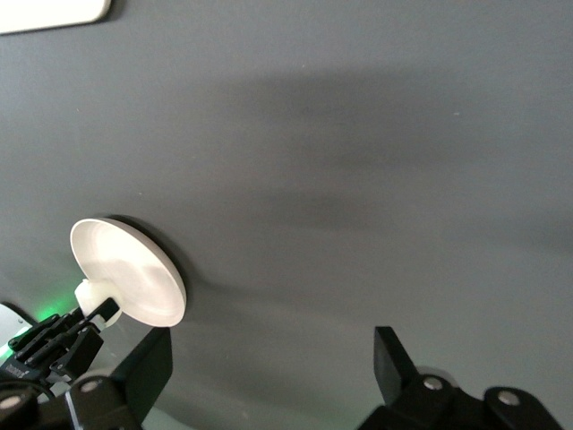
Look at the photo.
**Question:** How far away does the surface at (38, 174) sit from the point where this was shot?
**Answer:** 48.1 centimetres

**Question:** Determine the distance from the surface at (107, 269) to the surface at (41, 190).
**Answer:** 14.9 centimetres

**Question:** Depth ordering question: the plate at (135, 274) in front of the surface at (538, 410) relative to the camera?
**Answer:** no

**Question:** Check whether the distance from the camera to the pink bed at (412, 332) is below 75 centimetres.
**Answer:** pink bed not visible

